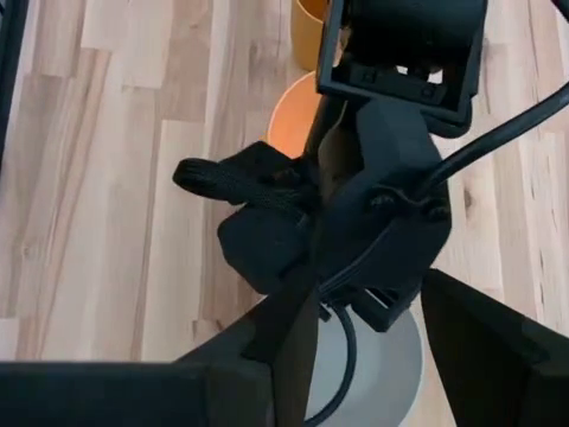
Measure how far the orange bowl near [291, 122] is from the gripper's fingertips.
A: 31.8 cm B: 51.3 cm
A: 31.8 cm
